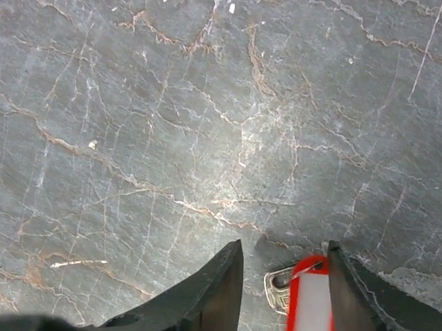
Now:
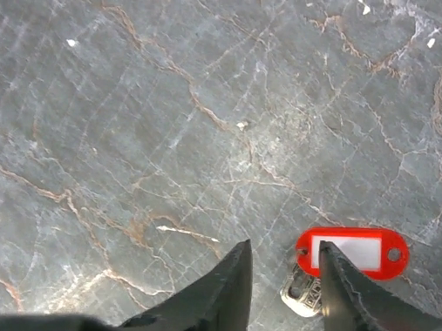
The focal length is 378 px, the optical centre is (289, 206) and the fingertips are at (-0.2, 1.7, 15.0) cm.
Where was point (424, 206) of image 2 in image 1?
[275, 168]
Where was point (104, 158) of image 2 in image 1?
out of view
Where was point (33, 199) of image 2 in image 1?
out of view
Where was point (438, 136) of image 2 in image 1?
[266, 96]
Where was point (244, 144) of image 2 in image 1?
[100, 161]
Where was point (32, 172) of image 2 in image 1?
out of view
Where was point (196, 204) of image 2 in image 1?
[77, 232]
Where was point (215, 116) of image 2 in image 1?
[67, 143]
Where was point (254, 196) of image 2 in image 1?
[124, 208]
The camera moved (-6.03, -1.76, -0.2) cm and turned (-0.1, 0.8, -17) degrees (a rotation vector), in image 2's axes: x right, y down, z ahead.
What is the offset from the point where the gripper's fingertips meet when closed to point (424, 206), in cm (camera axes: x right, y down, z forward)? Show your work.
Match in image 1: (275, 168)
Lens distortion: small
With the camera's turn undone = (275, 168) rotated by (0.1, -0.8, 17) degrees = (282, 164)
Shift in x = 282 - 424 = -142 px
Pixels from centre = 282 - 289 = -7 px
Depth = (focal length × move right - pixels from centre × move ahead) / shift = (378 × (-6.03) - (-7) × (-0.2)) / (-142) = (-2279.34 - 1.4) / (-142) = -2280.74 / (-142) = 16.1 cm
Right of the camera = (x - centre x) × depth / focal length = (424 - 289) × 16.1 / 378 = 5.8 cm
Down from the camera = (y - centre y) × depth / focal length = (206 - 206) × 16.1 / 378 = 0.0 cm
From the fingertips = (right, down, depth) - fingertips = (5.8, 0.0, 16.1) - (-0.2, 1.7, 15.0) = (6.0, -1.7, 1.1) cm
Between the fingers? no
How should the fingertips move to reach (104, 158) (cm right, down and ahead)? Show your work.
Match in image 1: out of view, so can't triangulate
Depth ≈ 19.5 cm
Right of the camera = (x - centre x) × depth / focal length = (104 - 289) × 19.5 / 378 = -9.5 cm
Down from the camera = (y - centre y) × depth / focal length = (158 - 206) × 19.5 / 378 = -2.5 cm
From the fingertips = (right, down, depth) - fingertips = (-9.5, -2.5, 19.5) - (-0.2, 1.7, 15.0) = (-9.3, -4.2, 4.5) cm
Between the fingers? no
